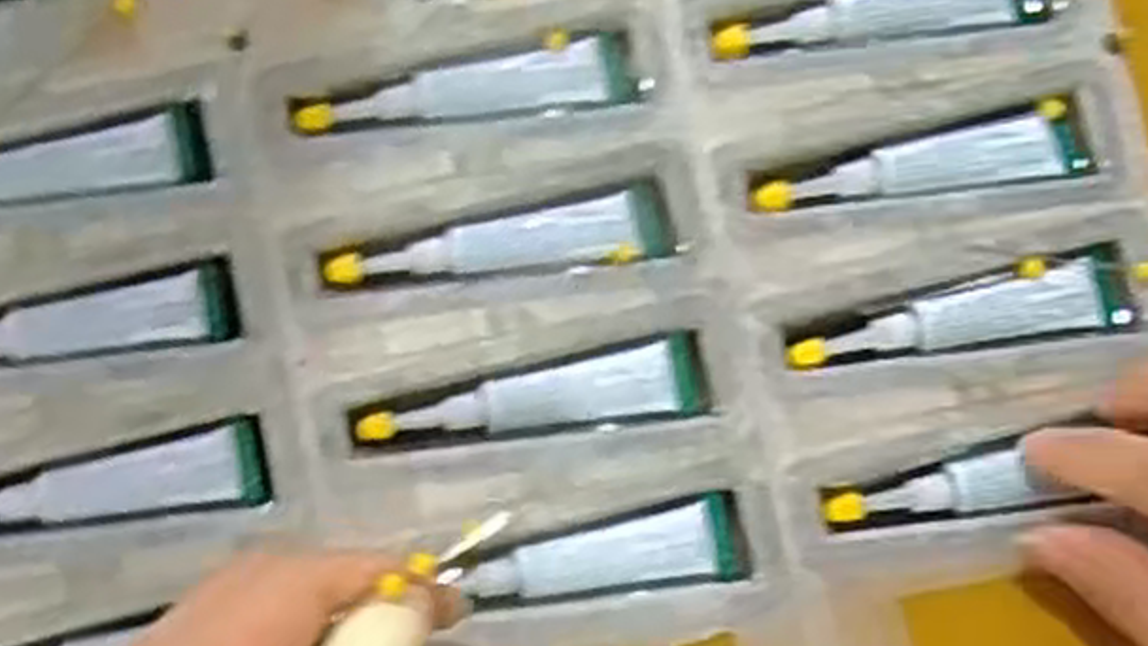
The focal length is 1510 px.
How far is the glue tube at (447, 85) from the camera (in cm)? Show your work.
Opposite edges: (288, 106), (631, 63)
Physical span: about 9.0 cm
Apparent span = sqrt((631 - 288)^2 + (106 - 63)^2) = 346 px
Distance = focal length * physical span / apparent span = 1510 * 9.0 / 346 = 39.3 cm
